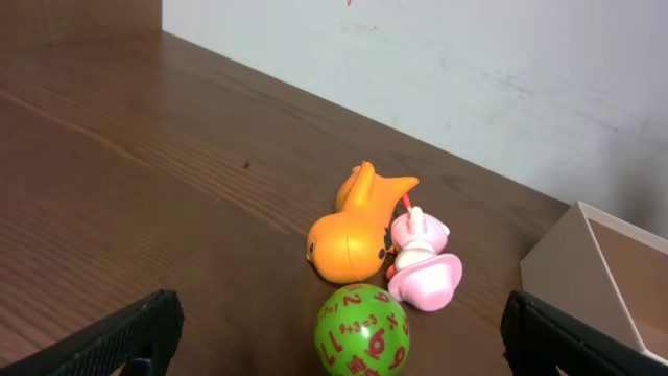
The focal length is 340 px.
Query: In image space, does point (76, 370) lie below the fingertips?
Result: Yes.
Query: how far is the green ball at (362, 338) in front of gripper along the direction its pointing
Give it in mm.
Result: About 78 mm along the axis.
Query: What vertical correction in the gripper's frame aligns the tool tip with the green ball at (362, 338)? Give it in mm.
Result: It's 104 mm down in the gripper's frame.
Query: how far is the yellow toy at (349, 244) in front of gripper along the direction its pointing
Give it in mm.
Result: About 156 mm along the axis.
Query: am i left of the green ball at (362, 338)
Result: yes
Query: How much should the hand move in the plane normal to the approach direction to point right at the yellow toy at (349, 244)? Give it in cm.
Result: Shift 1.0 cm right and 8.9 cm down.
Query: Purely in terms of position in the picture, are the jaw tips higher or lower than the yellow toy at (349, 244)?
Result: In the picture, the jaw tips appear lower than the yellow toy at (349, 244).
